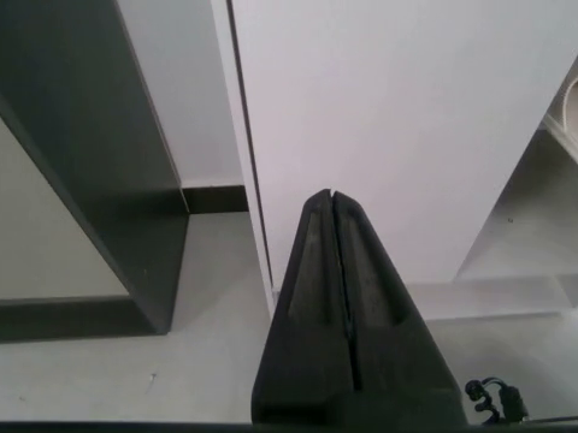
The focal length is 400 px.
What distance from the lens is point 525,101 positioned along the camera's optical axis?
0.858 ft

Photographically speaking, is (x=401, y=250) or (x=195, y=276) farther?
(x=195, y=276)

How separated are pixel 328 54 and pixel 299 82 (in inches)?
0.98

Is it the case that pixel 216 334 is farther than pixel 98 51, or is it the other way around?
pixel 216 334

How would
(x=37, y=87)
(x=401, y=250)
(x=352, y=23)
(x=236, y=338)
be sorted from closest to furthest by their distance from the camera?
(x=352, y=23), (x=37, y=87), (x=401, y=250), (x=236, y=338)

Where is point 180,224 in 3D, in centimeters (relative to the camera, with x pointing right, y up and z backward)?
(-17.6, -1.2, -64.1)

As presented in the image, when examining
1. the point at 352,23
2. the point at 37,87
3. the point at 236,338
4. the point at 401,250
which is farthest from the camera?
the point at 236,338

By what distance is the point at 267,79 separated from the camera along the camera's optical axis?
24.8cm

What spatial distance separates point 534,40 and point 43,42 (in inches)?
13.69

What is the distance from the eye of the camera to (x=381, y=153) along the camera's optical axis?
29.7cm

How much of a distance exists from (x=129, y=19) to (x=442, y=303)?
21.34 inches

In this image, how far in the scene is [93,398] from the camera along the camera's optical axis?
0.513 metres

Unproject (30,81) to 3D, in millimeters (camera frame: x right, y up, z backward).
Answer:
(-189, 99, -290)

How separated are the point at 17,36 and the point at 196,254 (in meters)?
0.419

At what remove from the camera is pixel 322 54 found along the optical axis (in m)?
0.236

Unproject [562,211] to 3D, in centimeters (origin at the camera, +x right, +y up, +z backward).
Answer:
(36.3, 0.7, -50.8)

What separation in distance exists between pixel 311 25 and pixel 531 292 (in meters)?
0.528

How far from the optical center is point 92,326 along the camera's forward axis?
1.759 ft

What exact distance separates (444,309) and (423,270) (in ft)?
0.533

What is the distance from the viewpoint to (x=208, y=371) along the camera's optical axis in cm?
52.8

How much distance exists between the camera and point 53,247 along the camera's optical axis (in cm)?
37.7

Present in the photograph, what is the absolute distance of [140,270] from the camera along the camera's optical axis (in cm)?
46.9

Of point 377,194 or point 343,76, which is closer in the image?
point 343,76
